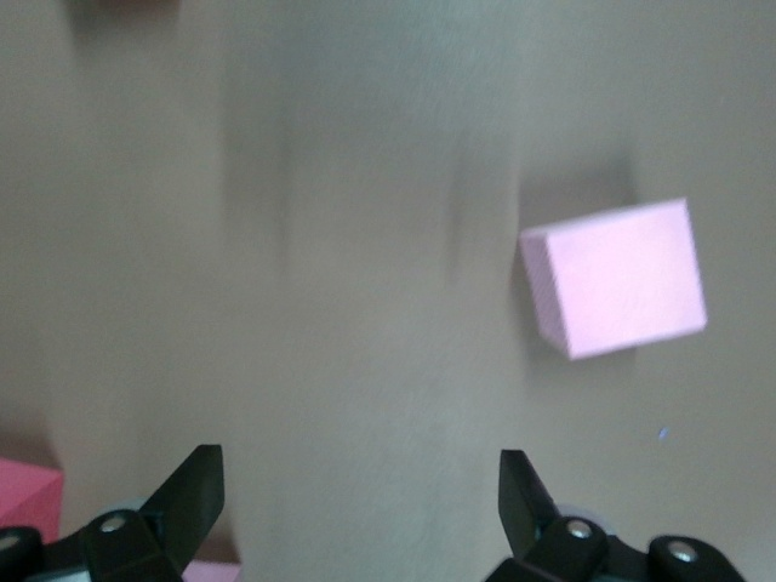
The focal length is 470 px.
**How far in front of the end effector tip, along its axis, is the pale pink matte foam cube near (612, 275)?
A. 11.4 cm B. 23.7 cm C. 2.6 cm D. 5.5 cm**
D. 5.5 cm

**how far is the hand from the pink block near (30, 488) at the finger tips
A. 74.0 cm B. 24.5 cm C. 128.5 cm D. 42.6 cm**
B. 24.5 cm

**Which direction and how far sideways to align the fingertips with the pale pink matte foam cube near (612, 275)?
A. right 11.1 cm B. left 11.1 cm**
A. right 11.1 cm

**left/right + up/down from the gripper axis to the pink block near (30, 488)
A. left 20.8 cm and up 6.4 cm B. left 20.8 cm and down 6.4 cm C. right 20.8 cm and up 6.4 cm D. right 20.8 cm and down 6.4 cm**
B. left 20.8 cm and down 6.4 cm

